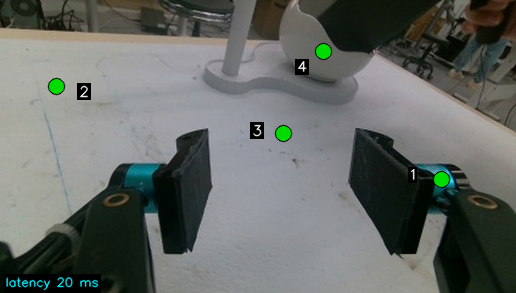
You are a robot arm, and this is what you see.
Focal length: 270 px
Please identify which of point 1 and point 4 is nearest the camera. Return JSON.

{"result": "point 1"}

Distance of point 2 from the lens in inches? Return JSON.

{"result_in": 9.1}

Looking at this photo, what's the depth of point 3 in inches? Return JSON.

{"result_in": 10.8}

